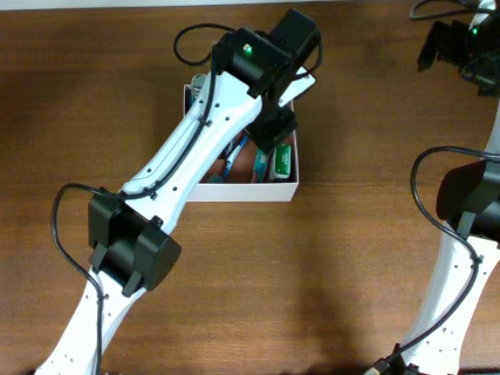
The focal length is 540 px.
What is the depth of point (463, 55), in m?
0.75
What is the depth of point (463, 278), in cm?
63.7
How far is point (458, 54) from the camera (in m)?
0.75
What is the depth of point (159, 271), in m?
0.57
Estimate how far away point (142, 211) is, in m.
0.54
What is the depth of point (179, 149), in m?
0.55
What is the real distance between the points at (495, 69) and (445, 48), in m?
0.07
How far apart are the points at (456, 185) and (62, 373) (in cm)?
52.1
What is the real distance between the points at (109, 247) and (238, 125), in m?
0.19
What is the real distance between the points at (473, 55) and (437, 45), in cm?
6.2
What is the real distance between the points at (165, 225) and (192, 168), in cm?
6.4
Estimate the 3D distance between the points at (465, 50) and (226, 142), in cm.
39.7
